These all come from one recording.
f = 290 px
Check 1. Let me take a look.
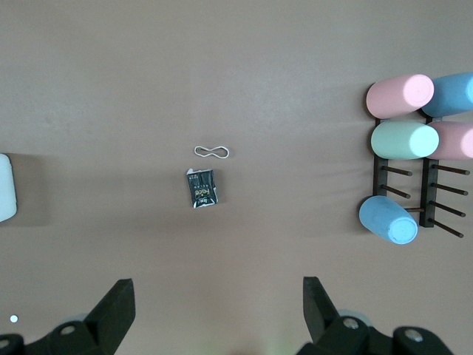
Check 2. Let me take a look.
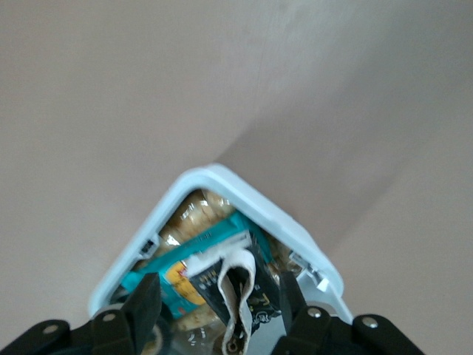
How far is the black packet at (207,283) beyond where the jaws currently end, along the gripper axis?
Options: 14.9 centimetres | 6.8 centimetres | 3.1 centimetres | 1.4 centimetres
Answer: 3.1 centimetres
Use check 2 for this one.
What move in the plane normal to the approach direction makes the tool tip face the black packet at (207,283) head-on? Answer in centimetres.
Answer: Left: 1.0 centimetres, down: 1.6 centimetres
